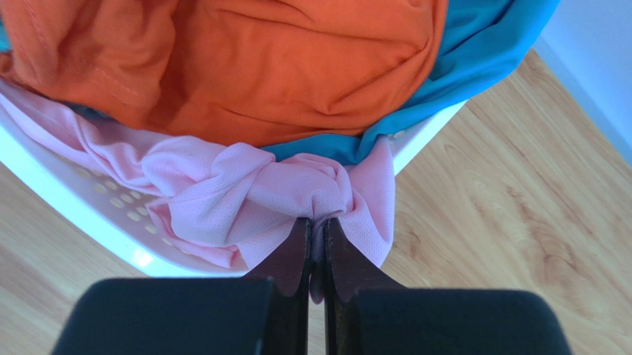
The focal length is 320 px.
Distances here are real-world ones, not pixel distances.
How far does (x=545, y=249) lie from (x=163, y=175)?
0.368m

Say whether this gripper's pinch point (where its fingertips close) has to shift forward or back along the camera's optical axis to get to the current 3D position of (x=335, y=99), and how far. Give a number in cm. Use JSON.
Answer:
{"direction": "forward", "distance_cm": 4.1}

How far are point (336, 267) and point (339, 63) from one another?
0.135 metres

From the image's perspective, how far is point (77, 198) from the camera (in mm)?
146

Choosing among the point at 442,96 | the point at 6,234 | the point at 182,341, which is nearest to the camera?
the point at 182,341

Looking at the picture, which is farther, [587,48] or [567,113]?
[567,113]

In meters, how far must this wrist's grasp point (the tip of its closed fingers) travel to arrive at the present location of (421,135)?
0.087

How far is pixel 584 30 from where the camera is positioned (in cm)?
30.9

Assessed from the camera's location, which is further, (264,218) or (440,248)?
(440,248)

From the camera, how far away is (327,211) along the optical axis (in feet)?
0.429

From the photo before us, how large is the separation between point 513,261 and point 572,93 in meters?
0.193

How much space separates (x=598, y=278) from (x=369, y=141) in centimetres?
34.6

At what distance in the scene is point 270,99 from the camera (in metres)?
0.193

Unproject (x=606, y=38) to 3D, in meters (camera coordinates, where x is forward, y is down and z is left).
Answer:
(0.304, -0.136, -0.273)

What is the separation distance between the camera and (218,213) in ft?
0.444

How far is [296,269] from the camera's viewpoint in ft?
0.275

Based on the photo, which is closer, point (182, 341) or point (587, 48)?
point (182, 341)

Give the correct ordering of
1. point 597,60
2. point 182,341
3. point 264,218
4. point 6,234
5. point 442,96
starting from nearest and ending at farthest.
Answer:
1. point 182,341
2. point 264,218
3. point 442,96
4. point 6,234
5. point 597,60

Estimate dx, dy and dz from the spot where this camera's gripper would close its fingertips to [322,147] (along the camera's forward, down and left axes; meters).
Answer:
(0.047, -0.039, -0.002)

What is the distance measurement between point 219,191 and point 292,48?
3.93 inches

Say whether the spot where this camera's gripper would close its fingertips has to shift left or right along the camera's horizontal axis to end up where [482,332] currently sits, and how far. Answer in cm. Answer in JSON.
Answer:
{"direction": "right", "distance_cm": 1.6}

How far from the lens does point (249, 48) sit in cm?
18.7

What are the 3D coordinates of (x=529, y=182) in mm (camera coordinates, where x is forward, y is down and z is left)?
(328, 2, -216)

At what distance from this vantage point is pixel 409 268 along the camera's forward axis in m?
0.293

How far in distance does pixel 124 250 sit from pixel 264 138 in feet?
0.318

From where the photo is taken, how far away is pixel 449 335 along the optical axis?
3.0 cm

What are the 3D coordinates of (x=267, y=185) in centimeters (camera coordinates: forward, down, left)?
(13.5, 0.2, 2.2)
